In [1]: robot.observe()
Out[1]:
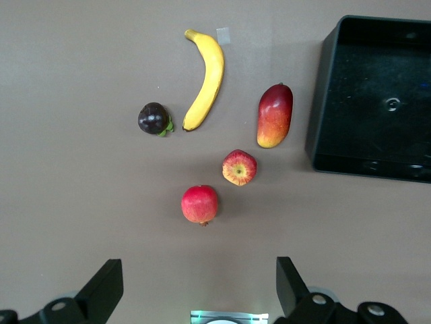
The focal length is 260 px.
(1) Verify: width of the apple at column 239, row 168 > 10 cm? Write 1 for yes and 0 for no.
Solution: 0
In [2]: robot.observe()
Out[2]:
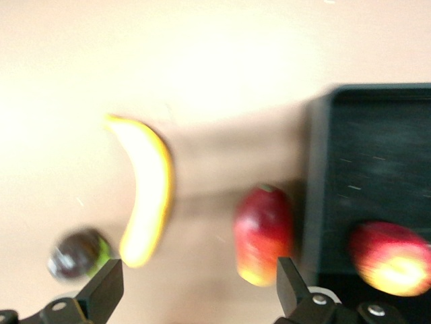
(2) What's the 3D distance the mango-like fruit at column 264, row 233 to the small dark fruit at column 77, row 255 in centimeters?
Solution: Estimated: 22 cm.
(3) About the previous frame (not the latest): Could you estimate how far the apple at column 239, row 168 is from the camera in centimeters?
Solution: About 51 cm.
